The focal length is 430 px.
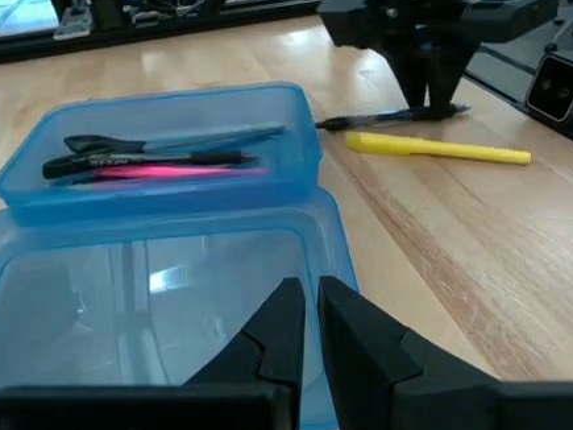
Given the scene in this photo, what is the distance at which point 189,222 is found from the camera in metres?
0.276

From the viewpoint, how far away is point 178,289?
9.27 inches

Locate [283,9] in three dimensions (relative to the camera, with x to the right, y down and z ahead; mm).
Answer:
(-5, -300, 622)

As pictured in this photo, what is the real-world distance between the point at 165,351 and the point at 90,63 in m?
0.454

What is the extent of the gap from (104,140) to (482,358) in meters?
0.301

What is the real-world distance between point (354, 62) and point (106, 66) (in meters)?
0.305

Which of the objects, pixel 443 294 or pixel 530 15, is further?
pixel 530 15

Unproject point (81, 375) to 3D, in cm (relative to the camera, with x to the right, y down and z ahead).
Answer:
(-9.8, 7.6, 19.6)

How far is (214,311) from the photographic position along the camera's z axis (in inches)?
8.76

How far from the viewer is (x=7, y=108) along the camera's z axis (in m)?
0.437

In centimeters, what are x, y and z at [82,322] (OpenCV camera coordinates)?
(-10.8, 5.7, 22.0)

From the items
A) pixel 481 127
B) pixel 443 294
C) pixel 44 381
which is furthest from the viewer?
pixel 481 127

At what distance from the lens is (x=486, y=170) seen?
312 mm

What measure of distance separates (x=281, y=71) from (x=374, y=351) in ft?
1.461

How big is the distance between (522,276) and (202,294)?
17.4 centimetres

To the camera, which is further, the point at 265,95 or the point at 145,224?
the point at 265,95

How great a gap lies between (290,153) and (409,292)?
14.6cm

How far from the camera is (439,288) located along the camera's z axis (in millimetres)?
231

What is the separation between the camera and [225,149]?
33.7 centimetres

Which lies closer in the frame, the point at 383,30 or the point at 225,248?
the point at 225,248

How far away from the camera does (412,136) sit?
1.159ft

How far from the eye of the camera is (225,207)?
0.277 metres

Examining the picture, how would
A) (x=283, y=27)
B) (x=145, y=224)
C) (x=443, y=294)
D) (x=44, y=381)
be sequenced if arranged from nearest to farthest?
(x=44, y=381), (x=443, y=294), (x=145, y=224), (x=283, y=27)
